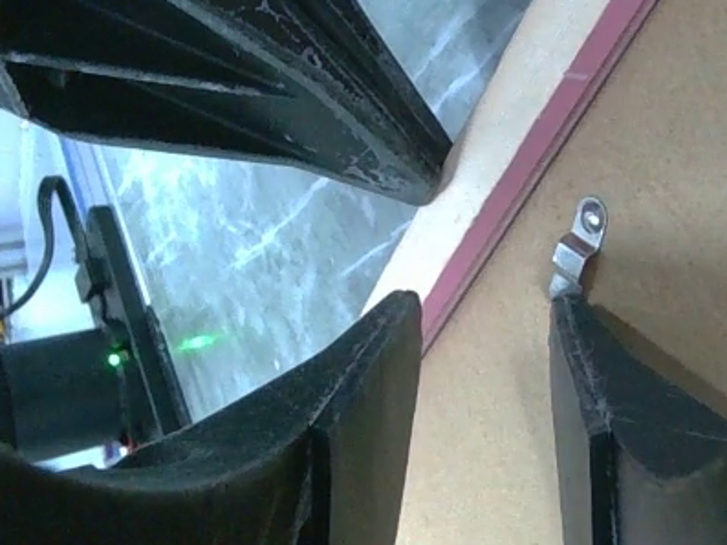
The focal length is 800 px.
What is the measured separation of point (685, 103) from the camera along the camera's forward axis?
0.12 meters

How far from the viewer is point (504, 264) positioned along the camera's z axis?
16.8 cm

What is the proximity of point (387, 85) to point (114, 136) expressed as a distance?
56 millimetres

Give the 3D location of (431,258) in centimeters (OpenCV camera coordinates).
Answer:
(1.5, -0.3, 17.3)

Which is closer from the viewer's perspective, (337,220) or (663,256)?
(663,256)

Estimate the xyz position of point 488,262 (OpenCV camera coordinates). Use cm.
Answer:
(2.7, -0.2, 17.2)

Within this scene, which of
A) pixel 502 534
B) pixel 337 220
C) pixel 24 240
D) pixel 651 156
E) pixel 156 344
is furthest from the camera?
pixel 24 240

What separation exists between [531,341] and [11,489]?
0.13 metres

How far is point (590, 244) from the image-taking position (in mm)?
143

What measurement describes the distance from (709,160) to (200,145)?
0.10 m

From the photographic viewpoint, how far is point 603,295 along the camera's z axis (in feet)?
0.47

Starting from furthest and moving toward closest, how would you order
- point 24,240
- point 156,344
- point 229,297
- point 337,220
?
point 24,240
point 156,344
point 229,297
point 337,220

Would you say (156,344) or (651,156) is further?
(156,344)

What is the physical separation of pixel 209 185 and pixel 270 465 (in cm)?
28.7

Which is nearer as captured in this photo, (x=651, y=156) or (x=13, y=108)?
(x=651, y=156)

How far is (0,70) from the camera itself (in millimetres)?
150

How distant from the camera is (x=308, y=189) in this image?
267mm

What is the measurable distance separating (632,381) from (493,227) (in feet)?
0.24

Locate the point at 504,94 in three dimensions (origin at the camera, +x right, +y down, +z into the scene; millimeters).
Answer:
(26, -33, 143)

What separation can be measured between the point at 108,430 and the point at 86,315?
113mm

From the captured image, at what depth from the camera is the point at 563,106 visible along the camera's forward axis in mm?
137

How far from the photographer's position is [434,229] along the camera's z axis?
0.557ft

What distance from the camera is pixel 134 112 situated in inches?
6.57
